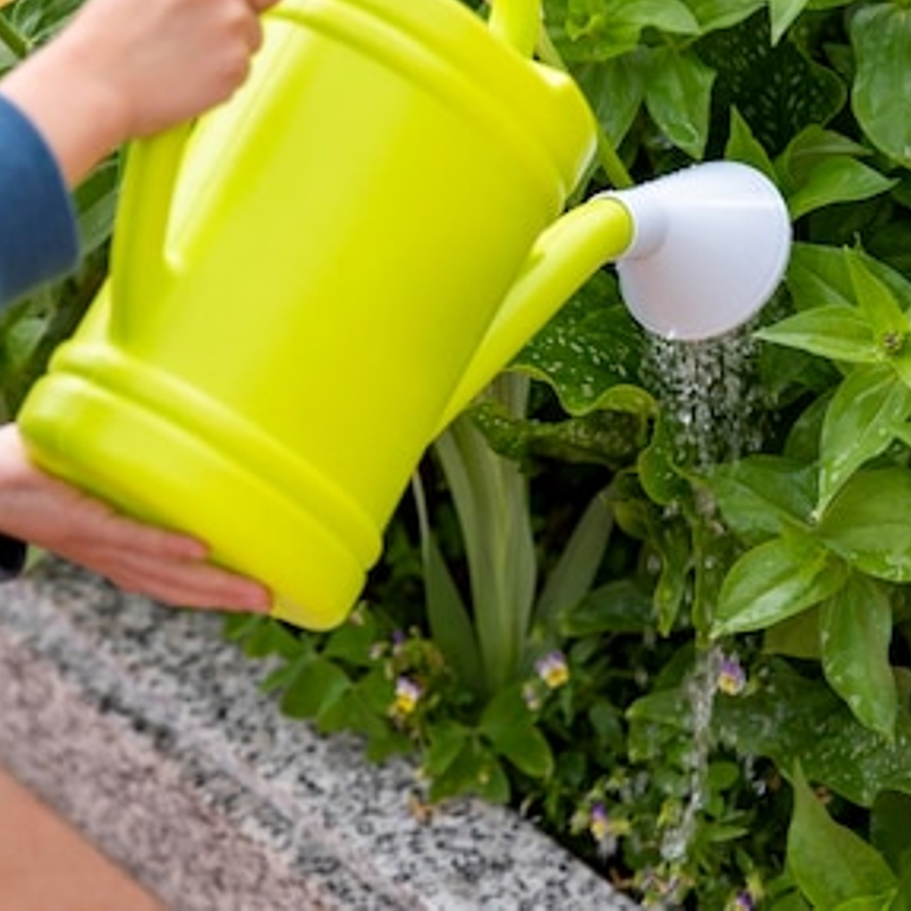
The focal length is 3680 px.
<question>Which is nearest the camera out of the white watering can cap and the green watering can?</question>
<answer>green watering can</answer>
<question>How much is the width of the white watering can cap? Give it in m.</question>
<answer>0.08</answer>
